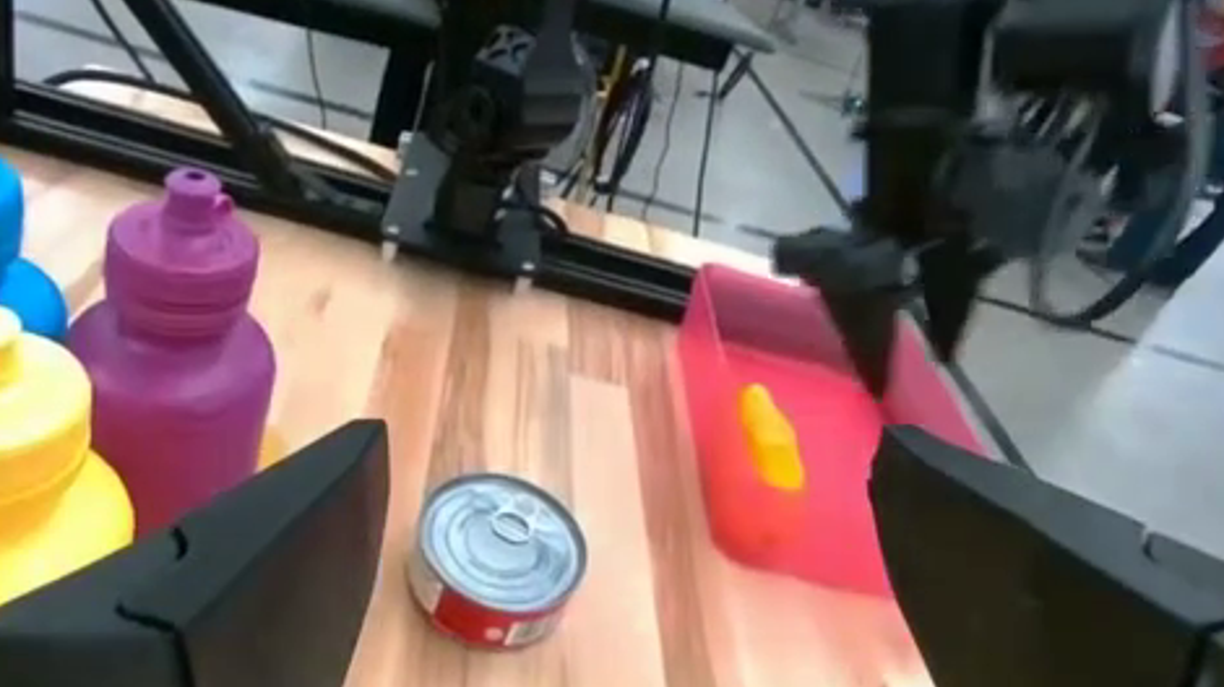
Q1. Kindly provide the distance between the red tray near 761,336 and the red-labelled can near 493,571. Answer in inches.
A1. 15.1 in

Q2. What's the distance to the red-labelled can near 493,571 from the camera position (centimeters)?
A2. 39.7 cm

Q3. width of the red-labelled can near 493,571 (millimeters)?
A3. 79 mm

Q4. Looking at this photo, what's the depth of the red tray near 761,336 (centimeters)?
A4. 70.7 cm

